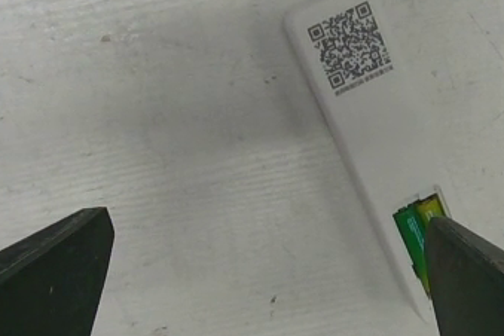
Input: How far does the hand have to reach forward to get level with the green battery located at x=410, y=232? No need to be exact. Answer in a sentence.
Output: The axial distance from the jaws to the green battery located at x=410, y=232 is 0.05 m.
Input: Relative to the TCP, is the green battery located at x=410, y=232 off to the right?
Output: yep
